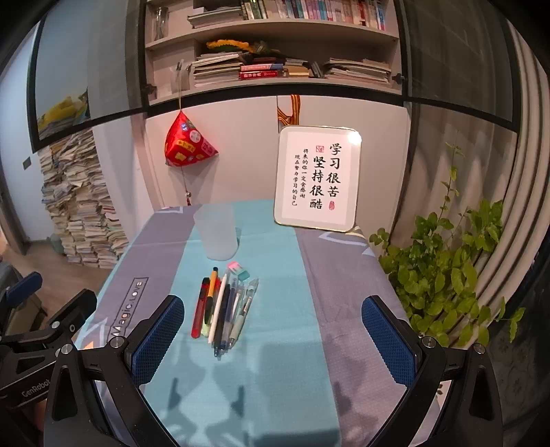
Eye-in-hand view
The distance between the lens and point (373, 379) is 20.2 cm.
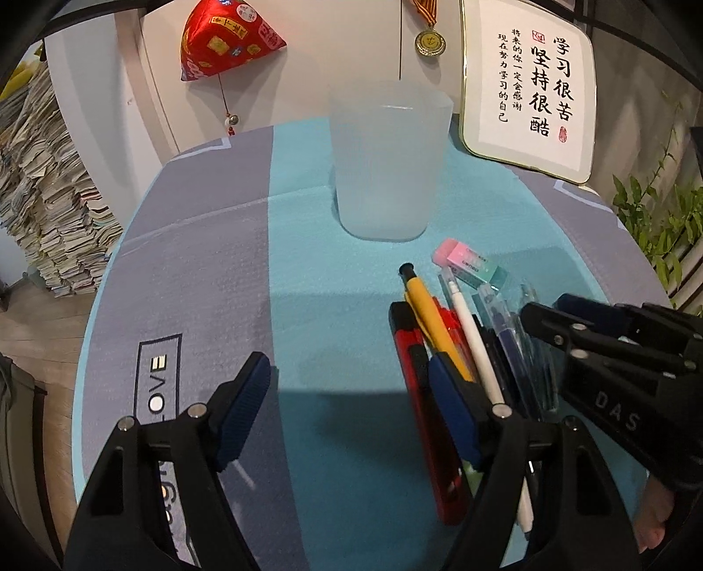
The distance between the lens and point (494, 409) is 6.9 cm.
